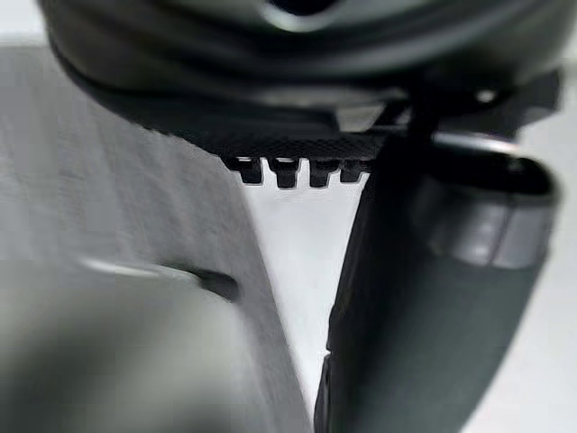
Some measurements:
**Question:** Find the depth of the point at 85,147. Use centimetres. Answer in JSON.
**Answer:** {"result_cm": 53.9}

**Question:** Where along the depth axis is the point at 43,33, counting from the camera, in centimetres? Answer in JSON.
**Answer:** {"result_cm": 47.5}

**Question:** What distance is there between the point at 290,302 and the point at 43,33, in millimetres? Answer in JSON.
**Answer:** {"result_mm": 693}

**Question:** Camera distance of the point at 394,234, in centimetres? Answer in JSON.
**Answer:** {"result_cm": 4.4}

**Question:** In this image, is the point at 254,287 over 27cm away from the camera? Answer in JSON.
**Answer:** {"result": true}

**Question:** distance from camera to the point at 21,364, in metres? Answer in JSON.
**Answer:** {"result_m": 0.151}

